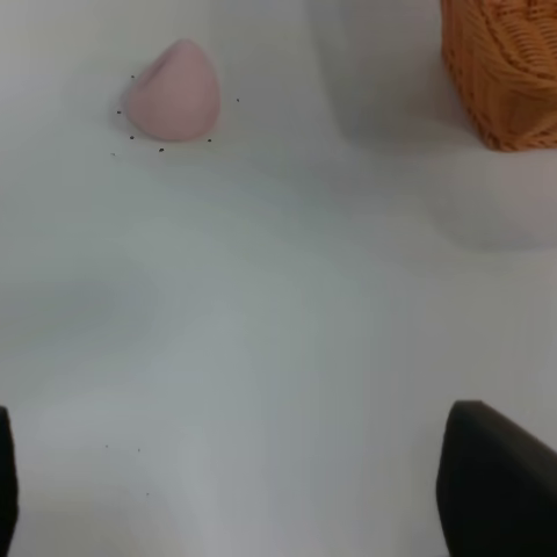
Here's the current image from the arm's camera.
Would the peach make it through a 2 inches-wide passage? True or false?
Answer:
false
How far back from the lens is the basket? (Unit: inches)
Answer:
15.2 inches
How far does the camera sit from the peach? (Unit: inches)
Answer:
17.9 inches
